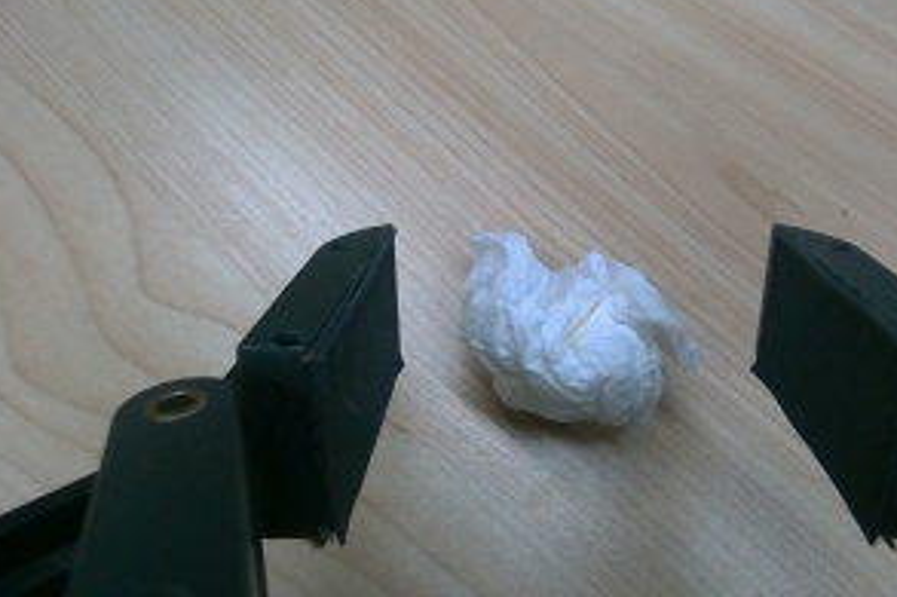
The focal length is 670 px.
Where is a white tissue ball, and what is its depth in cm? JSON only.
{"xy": [567, 329], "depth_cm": 11.0}
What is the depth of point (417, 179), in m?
0.149
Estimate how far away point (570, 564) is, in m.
0.117
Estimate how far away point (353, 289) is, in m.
0.081
